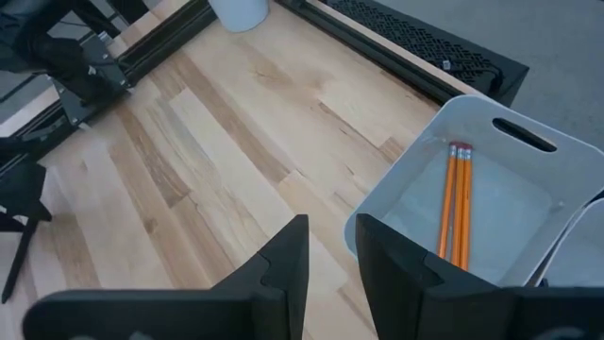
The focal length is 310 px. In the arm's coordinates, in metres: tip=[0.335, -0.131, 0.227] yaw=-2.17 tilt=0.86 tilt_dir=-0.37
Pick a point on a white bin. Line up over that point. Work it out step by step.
White bin: at (528, 150)
Spot straight below the gripper: (372, 291)
Gap right in the image: about 0.162 m
Gap up in the image: about 0.117 m
Image right, in the arm's axes = (cos(yaw), sin(yaw)) = (cos(-2.17), sin(-2.17)) = (-0.564, -0.826)
Image up, in the arm's axes = (-sin(yaw), cos(yaw)) = (0.826, -0.564)
Move = gap right * image right + gap up * image up = 0.162 * (-0.564, -0.826) + 0.117 * (0.826, -0.564) = (0.005, -0.200) m
Goal = tip + move = (0.335, -0.131) + (0.005, -0.200) = (0.340, -0.331) m
Distance to move = sqrt(0.005^2 + (-0.200)^2) = 0.200 m
Lined up before moving (within 0.02 m)? 0.200 >= 0.02, so no
